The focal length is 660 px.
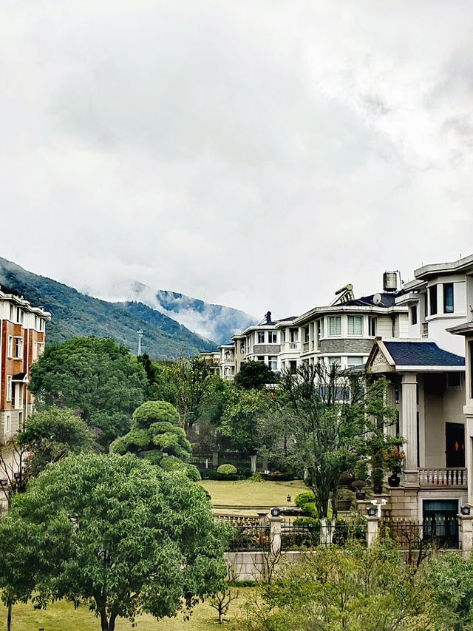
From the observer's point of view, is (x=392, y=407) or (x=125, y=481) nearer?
(x=125, y=481)

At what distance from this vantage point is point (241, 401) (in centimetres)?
3781

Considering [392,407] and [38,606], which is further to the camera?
[392,407]

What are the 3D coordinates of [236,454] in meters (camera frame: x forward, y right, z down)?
(41.97, -0.02, 8.84)

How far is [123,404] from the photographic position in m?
34.7

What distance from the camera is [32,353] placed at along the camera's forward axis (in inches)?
1956

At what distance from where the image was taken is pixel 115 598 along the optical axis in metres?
11.8

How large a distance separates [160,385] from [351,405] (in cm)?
2219

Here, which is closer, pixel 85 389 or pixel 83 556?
pixel 83 556

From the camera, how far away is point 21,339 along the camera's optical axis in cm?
4419

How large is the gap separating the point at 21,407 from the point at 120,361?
11.5 m

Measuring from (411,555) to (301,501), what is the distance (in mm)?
9558

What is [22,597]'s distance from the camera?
12.0m

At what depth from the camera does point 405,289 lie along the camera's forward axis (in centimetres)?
2677

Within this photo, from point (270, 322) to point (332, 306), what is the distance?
21351 mm

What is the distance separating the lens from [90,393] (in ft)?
114

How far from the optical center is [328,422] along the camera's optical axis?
21672 millimetres

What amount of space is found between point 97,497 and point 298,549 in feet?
25.6

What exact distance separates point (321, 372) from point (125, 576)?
16.7 m

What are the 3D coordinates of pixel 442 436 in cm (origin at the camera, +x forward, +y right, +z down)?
(2322, 725, 427)

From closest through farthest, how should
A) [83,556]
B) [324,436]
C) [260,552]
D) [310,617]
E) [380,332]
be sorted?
[310,617]
[83,556]
[260,552]
[324,436]
[380,332]

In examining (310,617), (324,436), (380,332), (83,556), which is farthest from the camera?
(380,332)

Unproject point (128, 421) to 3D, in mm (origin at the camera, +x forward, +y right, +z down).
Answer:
(34406, -5649, 5514)
